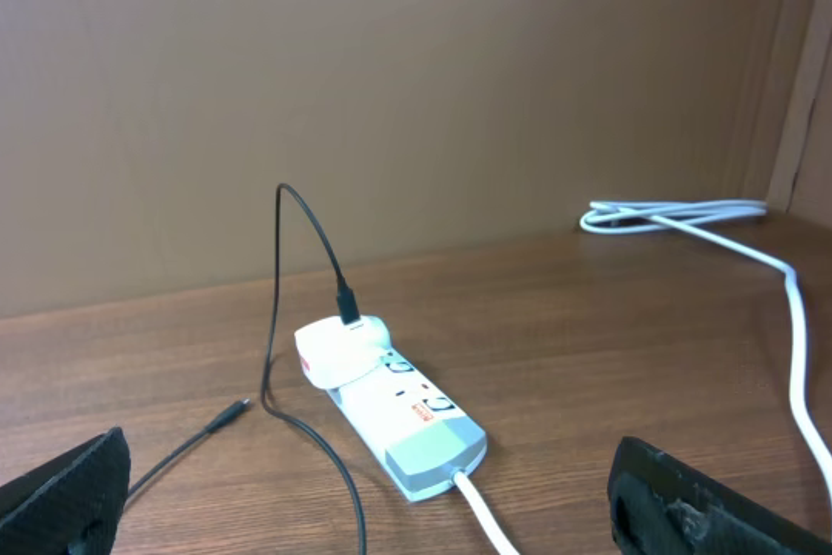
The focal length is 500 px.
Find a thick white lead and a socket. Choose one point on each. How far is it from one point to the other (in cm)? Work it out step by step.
Thick white lead: at (797, 384), depth ≈ 33.7 cm
Socket: at (398, 409), depth ≈ 34.3 cm
Gap in the image plane ≈ 27.2 cm
Depth gap = 34.3 - 33.7 = 0.6 cm
Straight-line distance = √(gap in the image plane² + depth gap²) = √(27.2² + 0.6²) = 27.2 cm
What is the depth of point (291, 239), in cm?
62.6
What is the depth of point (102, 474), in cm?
8.5
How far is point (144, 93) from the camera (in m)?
0.54
